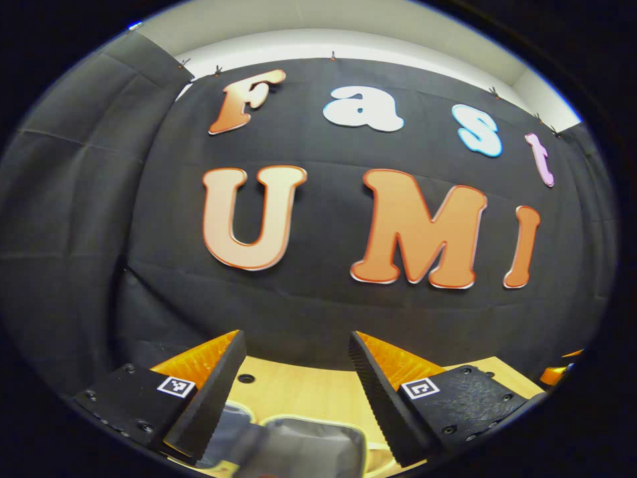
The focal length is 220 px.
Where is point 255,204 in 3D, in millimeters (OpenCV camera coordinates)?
(-178, -114, 581)

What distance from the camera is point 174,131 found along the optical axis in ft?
2.078

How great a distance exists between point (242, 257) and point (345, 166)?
0.412 metres

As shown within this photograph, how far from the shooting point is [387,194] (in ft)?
1.737

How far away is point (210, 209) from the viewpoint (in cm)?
59.2

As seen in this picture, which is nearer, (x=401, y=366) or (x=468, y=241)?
(x=401, y=366)

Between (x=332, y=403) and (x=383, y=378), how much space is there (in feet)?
1.934

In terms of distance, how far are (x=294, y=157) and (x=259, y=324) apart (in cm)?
58.4

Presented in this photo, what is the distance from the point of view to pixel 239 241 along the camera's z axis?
580 mm

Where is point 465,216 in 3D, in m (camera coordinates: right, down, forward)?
(0.406, -0.073, 0.480)

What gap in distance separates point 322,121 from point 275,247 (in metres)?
0.465

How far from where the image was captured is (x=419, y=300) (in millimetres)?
521

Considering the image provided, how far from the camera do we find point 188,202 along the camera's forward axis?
1.969 feet

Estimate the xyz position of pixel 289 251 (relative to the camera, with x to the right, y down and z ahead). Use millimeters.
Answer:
(-78, 40, 572)

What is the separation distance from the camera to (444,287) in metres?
0.506

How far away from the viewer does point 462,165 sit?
498 millimetres

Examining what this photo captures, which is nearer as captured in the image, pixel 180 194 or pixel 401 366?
pixel 401 366

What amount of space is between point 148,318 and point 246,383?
0.469 m

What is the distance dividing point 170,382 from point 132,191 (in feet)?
2.909

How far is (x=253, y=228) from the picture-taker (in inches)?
22.78

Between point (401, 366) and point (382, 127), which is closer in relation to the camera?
point (401, 366)
